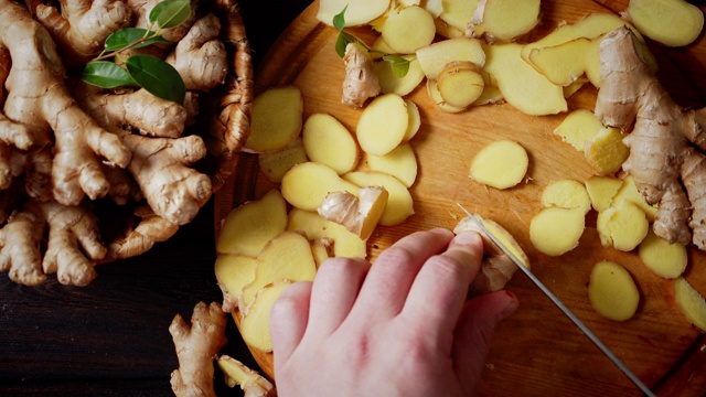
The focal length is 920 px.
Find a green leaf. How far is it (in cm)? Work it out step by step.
Location: (132, 39)
Endpoints: (106, 41), (168, 40)
Apparent size = √((168 − 106)² + (41 − 40)²) = 62 px
Physical size ≈ 2.8 cm
Depth = focal length × physical size / apparent size = 920 × 2.8 / 62 = 41.5 cm
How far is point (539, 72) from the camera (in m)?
0.466
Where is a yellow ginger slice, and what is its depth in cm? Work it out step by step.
Location: (523, 82)
Endpoints: (483, 45), (557, 113)
Apparent size = √((557 − 483)² + (113 − 45)²) = 100 px
Physical size ≈ 5.1 cm
Depth = focal length × physical size / apparent size = 920 × 5.1 / 100 = 46.9 cm
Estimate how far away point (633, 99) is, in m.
0.447
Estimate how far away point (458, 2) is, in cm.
47.1
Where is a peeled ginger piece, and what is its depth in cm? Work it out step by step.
Location: (612, 291)
Endpoints: (598, 263), (627, 319)
Apparent size = √((627 − 598)² + (319 − 263)²) = 63 px
Physical size ≈ 3.2 cm
Depth = focal length × physical size / apparent size = 920 × 3.2 / 63 = 46.7 cm
